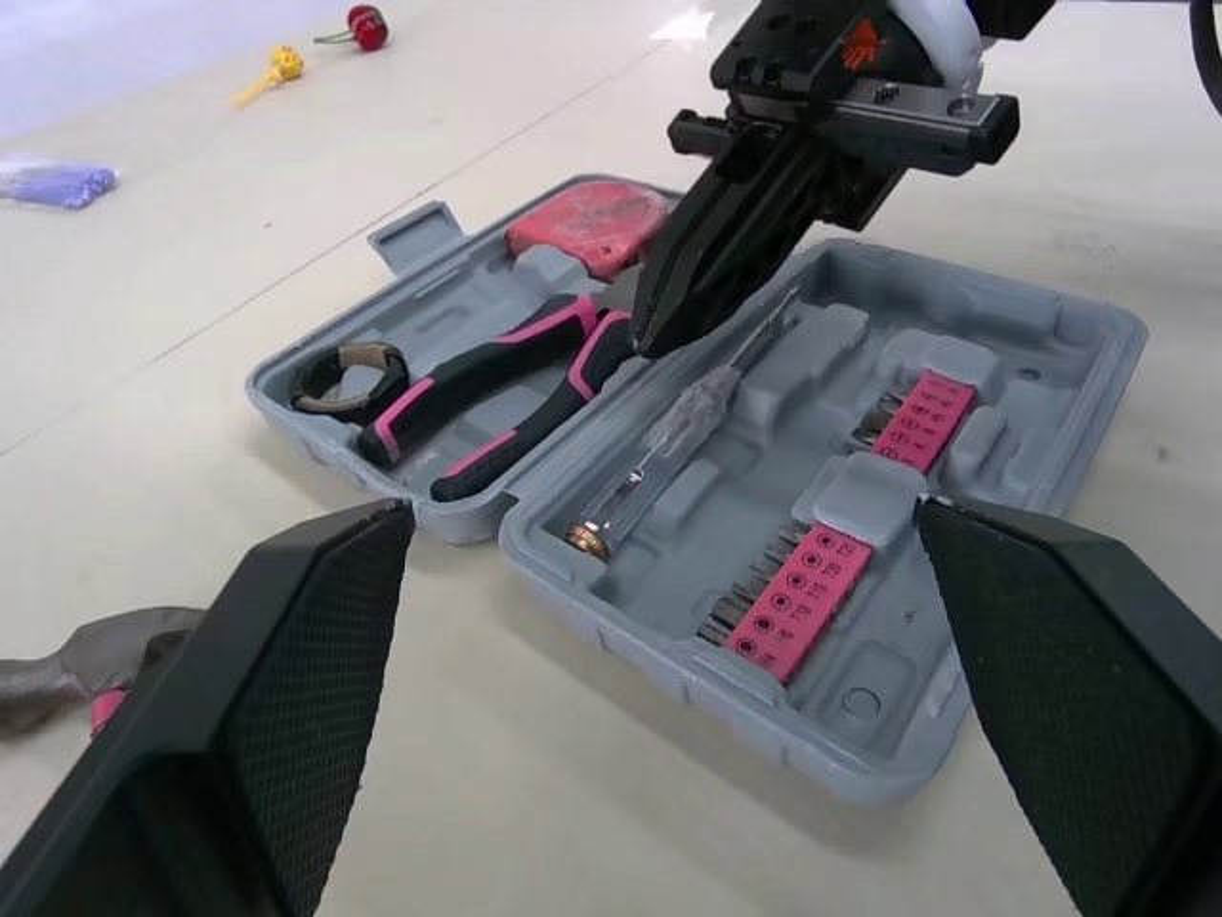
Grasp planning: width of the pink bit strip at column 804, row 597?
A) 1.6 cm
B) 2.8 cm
A
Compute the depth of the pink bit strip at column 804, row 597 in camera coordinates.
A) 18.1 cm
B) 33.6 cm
A
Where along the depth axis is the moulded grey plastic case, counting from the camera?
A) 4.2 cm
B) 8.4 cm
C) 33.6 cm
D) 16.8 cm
D
